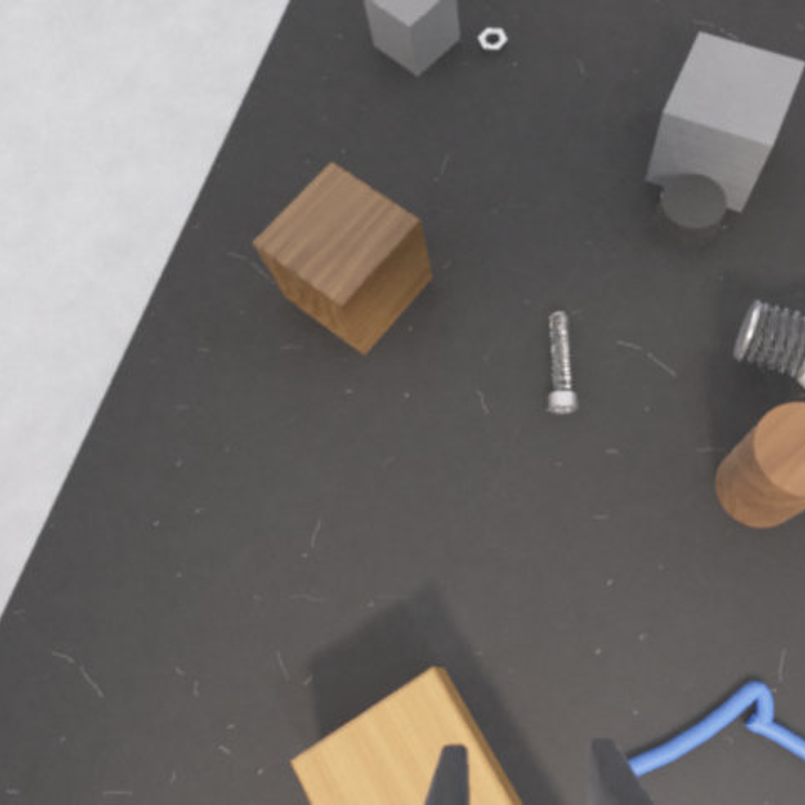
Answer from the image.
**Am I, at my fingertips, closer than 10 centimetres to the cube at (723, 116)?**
No.

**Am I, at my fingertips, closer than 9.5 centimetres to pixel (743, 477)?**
No.

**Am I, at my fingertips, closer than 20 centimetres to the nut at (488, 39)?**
No.

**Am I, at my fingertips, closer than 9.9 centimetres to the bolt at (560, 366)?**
No.

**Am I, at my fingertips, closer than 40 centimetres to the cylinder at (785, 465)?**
Yes.

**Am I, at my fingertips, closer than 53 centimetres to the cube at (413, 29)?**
Yes.

